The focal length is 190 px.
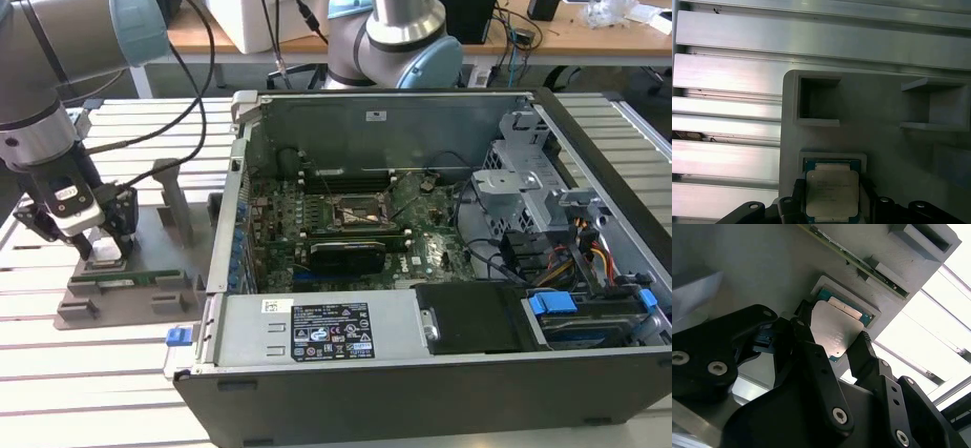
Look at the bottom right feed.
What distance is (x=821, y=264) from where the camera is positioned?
0.141 metres

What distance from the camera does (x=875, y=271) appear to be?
0.412 feet

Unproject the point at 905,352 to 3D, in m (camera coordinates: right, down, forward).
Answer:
(0.086, 0.019, 0.188)

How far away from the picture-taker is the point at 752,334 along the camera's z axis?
0.322ft

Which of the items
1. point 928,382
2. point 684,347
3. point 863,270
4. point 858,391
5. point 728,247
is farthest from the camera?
point 928,382

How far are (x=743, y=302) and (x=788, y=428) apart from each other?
12.7 cm

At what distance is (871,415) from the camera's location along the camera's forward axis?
0.259 feet

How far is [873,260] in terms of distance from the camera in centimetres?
13.7

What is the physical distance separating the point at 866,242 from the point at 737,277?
103 millimetres

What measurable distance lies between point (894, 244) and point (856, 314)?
5.7 cm

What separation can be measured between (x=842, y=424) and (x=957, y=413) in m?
1.692

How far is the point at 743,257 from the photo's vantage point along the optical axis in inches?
5.51

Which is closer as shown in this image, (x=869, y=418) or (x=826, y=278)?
(x=869, y=418)

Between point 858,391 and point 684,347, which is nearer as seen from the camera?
point 684,347

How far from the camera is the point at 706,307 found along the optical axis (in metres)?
0.160

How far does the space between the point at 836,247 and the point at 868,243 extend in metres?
0.027

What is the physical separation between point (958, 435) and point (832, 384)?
6.7 cm

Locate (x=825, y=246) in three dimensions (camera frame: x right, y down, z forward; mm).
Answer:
(4, -65, 135)

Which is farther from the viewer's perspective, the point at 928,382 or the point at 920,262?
the point at 928,382

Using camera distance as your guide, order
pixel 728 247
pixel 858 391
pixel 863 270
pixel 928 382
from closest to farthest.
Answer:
pixel 858 391 → pixel 863 270 → pixel 728 247 → pixel 928 382

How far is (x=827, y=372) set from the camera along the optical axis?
0.267 feet

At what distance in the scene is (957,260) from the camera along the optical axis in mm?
144

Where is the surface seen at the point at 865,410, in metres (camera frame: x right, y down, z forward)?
(0.020, 0.033, 0.081)
